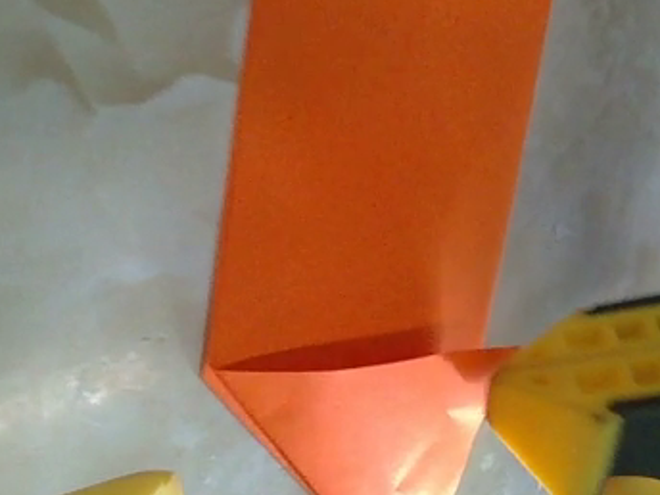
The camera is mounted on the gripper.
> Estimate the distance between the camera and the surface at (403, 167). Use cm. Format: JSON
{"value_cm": 17.3}
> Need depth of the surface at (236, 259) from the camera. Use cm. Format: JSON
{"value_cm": 14.4}
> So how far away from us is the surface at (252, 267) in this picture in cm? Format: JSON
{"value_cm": 14.6}
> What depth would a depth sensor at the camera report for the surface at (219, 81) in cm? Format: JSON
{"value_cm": 13.1}
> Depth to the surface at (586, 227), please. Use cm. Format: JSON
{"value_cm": 25.5}
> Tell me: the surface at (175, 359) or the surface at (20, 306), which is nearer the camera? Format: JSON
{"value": "surface at (20, 306)"}
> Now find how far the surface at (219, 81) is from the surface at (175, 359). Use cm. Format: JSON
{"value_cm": 5.0}
